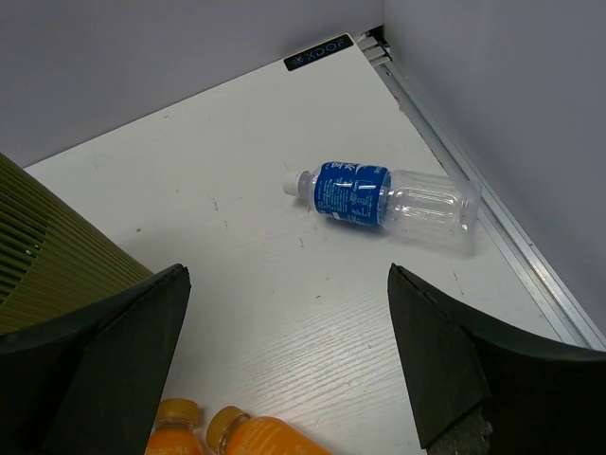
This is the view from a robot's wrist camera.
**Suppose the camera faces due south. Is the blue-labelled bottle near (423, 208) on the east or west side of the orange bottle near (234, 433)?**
west

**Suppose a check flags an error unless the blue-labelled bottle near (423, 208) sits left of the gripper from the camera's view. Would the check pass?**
no

